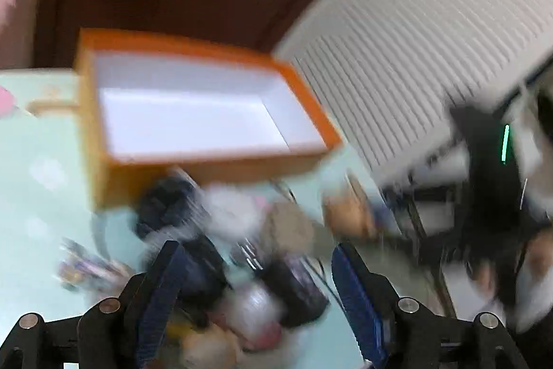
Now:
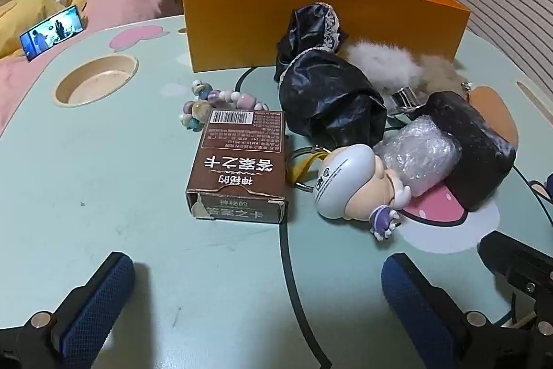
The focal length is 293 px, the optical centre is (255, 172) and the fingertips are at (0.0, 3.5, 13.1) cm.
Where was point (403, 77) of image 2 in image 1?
[251, 232]
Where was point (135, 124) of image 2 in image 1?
[9, 275]
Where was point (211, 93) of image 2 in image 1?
[78, 261]
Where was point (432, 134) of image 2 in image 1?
[266, 303]
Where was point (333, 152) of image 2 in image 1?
[194, 335]
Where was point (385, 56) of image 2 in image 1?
[236, 211]
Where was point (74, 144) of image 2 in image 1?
out of view
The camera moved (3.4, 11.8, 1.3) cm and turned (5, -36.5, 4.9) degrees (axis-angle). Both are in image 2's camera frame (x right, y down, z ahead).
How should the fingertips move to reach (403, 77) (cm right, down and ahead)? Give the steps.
Match in image 1: (251, 232)
Lens distortion: too large to triangulate
Depth ≈ 16.4 cm
Right of the camera ≈ 9.6 cm
Down from the camera ≈ -6.1 cm
Offset = (right, down, depth) - fingertips = (9.6, -6.1, 16.4) - (0.0, 3.5, 13.1) = (9.6, -9.6, 3.3) cm
Between the fingers? no
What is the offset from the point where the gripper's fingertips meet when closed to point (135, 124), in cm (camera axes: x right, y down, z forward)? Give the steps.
Match in image 1: (9, 275)
Lens distortion: too large to triangulate
Depth ≈ 17.2 cm
Right of the camera ≈ -7.5 cm
Down from the camera ≈ -3.0 cm
Offset = (right, down, depth) - fingertips = (-7.5, -3.0, 17.2) - (0.0, 3.5, 13.1) = (-7.5, -6.5, 4.1) cm
Between the fingers? no
